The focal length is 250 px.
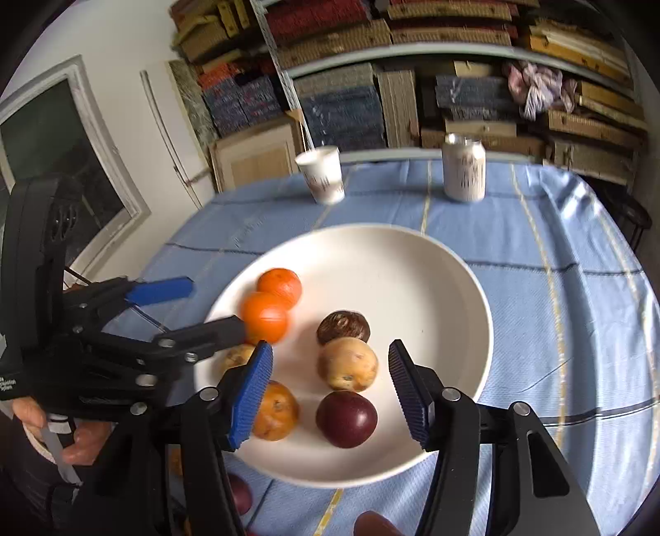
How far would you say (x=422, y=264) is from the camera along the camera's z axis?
0.23 meters

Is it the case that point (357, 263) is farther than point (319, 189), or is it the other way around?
point (319, 189)

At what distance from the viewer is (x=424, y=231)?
0.987 ft

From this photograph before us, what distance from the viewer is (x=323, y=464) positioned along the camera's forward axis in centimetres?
13.3

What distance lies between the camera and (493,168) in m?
0.35

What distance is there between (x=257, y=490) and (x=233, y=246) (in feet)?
1.17

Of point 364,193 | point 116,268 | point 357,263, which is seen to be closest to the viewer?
point 357,263

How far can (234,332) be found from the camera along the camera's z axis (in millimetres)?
131

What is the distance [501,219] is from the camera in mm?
278

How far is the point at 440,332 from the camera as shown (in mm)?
193

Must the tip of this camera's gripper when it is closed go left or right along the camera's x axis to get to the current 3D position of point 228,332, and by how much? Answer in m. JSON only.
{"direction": "left", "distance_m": 0.056}

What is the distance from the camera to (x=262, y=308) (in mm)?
195

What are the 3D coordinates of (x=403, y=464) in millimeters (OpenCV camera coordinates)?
(40, 102, 110)

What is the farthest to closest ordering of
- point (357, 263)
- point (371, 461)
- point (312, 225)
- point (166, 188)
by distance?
point (166, 188)
point (312, 225)
point (357, 263)
point (371, 461)

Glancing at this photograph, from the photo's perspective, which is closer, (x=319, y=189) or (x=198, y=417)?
(x=198, y=417)

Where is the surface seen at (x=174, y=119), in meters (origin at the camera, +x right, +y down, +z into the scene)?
(-0.906, -0.933, 1.037)

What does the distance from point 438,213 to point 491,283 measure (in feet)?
0.46

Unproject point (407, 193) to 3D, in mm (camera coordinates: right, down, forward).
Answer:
(120, -139, 375)

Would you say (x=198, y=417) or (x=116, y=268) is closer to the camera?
(x=198, y=417)

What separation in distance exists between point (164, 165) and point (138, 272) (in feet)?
1.99

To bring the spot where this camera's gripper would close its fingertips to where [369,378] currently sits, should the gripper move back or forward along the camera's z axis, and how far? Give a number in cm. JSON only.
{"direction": "forward", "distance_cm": 2.9}

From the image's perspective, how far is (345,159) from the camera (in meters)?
1.22

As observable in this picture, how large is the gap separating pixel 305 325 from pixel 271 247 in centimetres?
16.5

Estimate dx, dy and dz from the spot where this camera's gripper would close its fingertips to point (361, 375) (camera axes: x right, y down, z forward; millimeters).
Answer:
(18, 24, 27)

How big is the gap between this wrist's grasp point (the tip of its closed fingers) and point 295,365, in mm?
98

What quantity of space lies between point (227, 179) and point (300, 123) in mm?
569

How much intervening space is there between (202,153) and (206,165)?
0.08 metres
